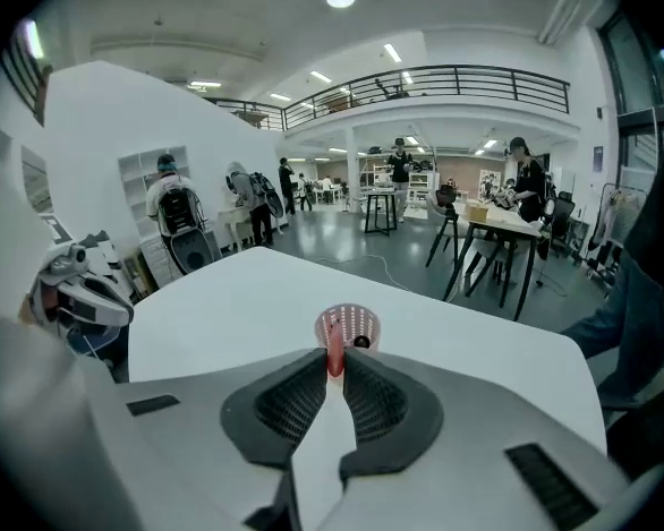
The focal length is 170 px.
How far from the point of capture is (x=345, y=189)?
4.852 m

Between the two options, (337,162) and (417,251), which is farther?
(337,162)

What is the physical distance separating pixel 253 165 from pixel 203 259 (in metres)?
2.449

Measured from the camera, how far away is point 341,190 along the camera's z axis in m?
4.907

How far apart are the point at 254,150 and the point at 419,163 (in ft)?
11.940

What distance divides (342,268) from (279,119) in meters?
5.545

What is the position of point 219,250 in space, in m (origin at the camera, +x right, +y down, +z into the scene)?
(-1.708, -0.217, 2.332)

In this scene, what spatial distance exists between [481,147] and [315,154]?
203.25 inches

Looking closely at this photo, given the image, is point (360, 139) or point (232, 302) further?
point (360, 139)

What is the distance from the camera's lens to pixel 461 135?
324.4 centimetres

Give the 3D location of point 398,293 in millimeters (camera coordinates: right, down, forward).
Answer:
(167, 72, 412)

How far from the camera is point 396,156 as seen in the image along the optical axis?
2611mm

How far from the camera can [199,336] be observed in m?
0.323

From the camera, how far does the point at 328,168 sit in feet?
15.935

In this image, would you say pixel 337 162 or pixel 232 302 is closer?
pixel 232 302

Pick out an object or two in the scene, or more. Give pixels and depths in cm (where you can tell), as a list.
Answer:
- marker (334, 350)
- pen holder (349, 326): 24.3 cm

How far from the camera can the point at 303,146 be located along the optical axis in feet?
14.977

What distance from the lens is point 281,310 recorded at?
0.396 meters
